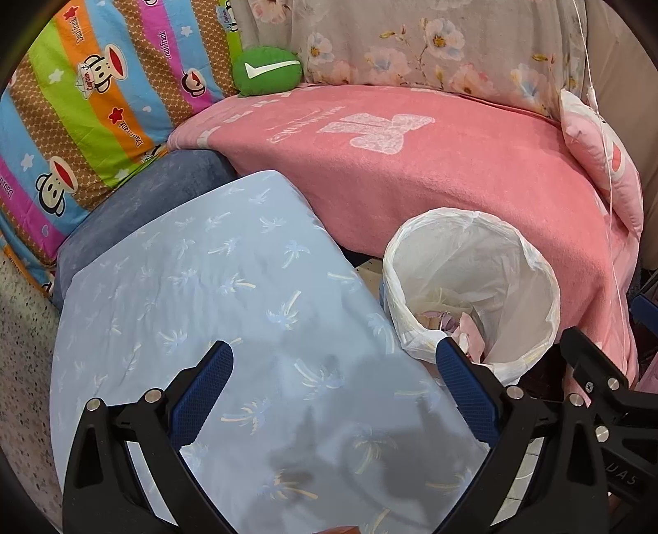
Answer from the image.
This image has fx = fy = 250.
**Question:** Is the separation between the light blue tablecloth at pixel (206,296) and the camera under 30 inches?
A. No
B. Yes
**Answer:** B

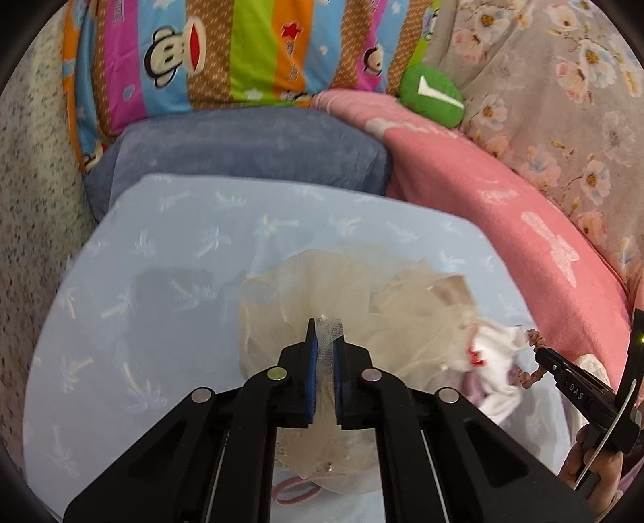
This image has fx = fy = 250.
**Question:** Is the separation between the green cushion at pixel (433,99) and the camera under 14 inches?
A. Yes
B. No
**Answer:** B

